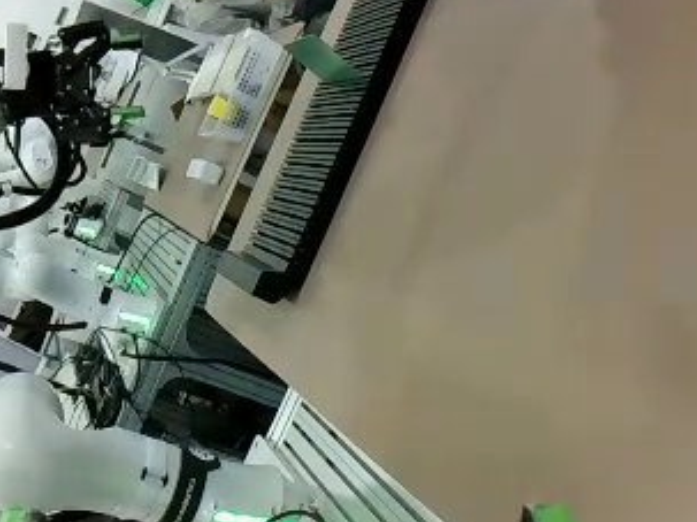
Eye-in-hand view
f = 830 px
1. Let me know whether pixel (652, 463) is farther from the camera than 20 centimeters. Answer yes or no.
Yes.
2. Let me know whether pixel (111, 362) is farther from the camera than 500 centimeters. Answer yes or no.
No.
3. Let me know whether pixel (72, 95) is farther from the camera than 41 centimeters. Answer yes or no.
Yes.
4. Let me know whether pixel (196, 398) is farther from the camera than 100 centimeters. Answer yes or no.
Yes.
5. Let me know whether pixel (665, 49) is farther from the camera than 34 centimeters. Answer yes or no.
Yes.
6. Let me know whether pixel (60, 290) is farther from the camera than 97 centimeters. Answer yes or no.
Yes.
